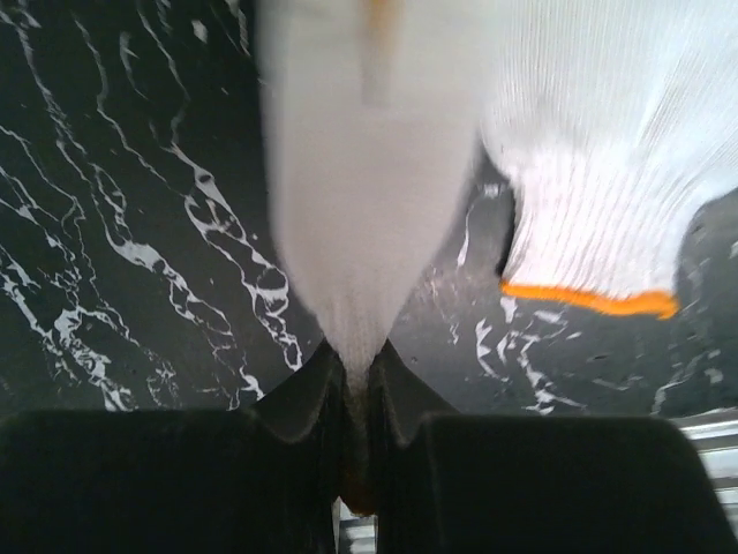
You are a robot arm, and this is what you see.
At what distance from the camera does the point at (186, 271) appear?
roughly 252 millimetres
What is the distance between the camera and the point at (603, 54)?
roughly 168 millimetres
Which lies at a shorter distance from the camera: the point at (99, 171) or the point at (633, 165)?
the point at (633, 165)
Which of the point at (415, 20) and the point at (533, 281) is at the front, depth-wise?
the point at (415, 20)
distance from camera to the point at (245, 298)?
roughly 253 millimetres
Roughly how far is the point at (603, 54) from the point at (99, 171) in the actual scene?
roughly 240 millimetres
